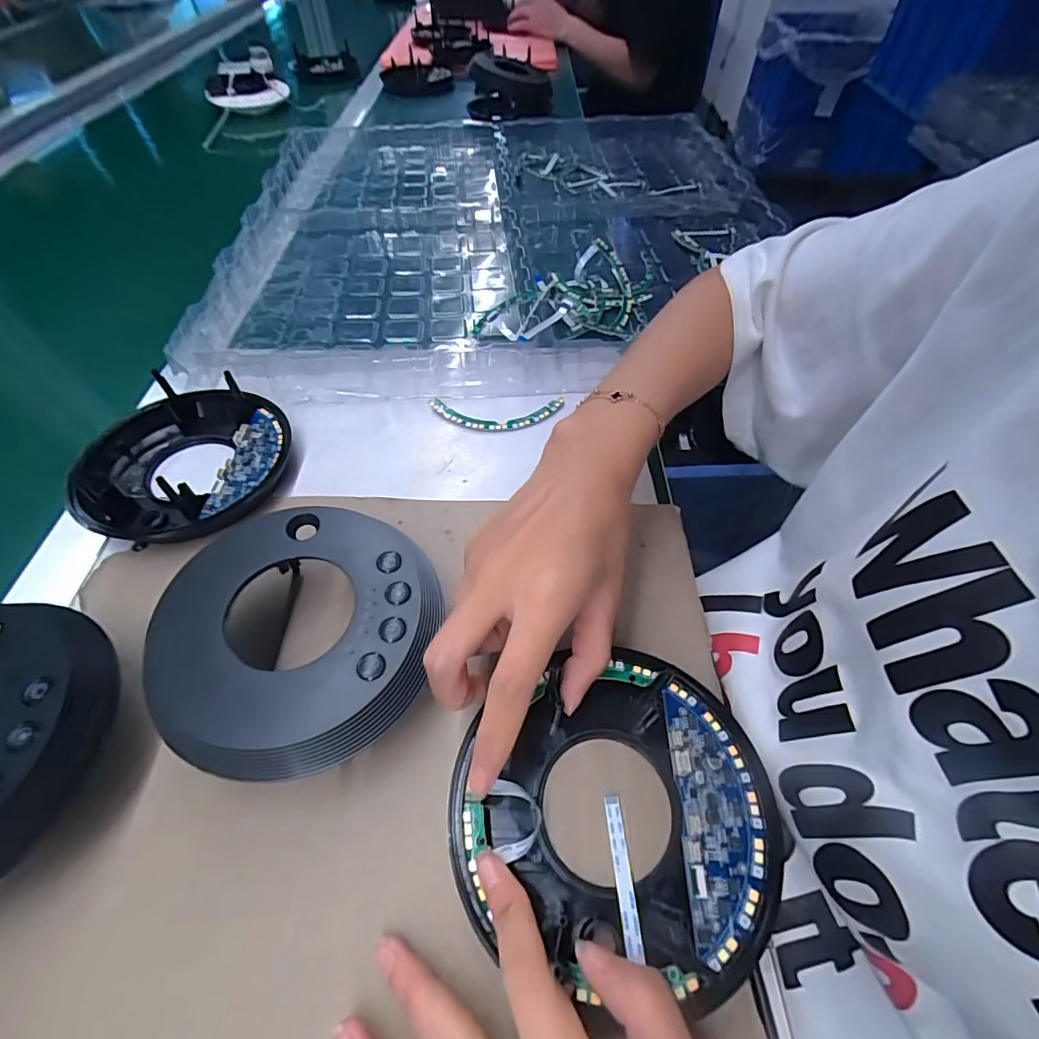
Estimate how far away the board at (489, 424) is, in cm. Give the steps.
Edges: (431, 407), (564, 406)
Real size ~ 9.9 cm
Size in the image = sqrt((564 - 431)**2 + (407 - 406)**2) = 133 px
Focal length ~ 490 px
Depth = focal length * real size / size in the image = 490 * 9.9 / 133 = 36.5 cm
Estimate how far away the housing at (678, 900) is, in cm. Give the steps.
Edges: (567, 653), (569, 994)
Real size ~ 14.4 cm
Size in the image = sqrt((569 - 567)**2 + (994 - 653)**2) = 341 px
Depth = focal length * real size / size in the image = 490 * 14.4 / 341 = 20.7 cm
